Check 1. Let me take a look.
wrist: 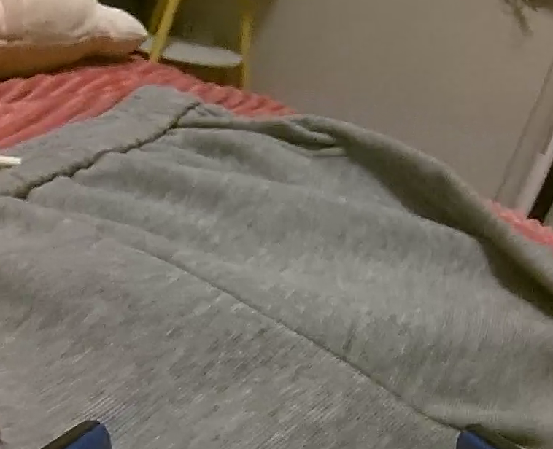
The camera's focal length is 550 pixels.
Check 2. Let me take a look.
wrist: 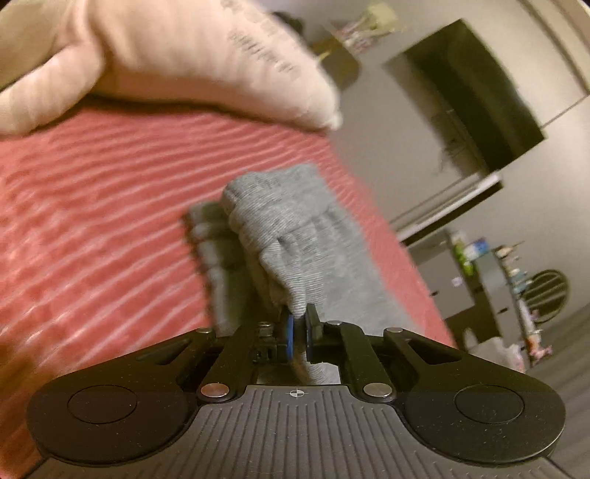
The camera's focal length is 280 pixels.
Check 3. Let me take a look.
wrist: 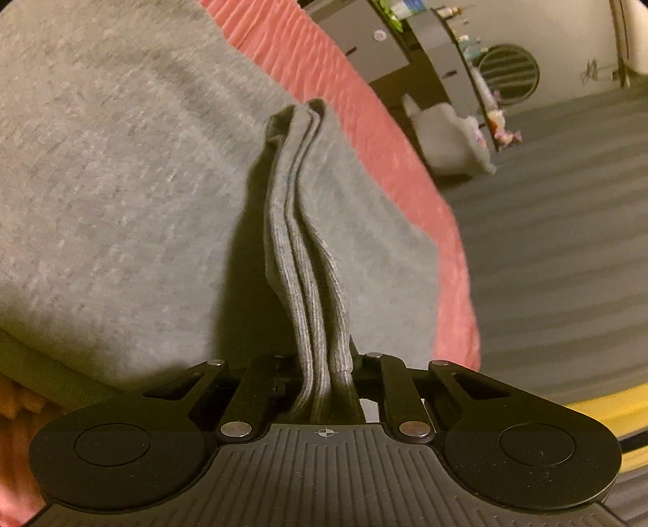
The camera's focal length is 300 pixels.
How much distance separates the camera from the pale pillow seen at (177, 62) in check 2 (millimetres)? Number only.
195
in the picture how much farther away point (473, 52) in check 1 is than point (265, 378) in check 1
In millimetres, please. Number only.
1440
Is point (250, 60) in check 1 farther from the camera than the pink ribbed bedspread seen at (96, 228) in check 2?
yes
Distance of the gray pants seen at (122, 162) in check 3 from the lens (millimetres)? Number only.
107
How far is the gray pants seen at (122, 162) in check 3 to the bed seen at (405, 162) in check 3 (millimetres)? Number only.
497
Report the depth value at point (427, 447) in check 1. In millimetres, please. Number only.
151
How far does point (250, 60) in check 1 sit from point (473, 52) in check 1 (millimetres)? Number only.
754
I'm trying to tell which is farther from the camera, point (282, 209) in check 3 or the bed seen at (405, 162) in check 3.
bed seen at (405, 162) in check 3
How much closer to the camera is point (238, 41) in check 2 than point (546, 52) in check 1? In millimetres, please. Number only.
1274
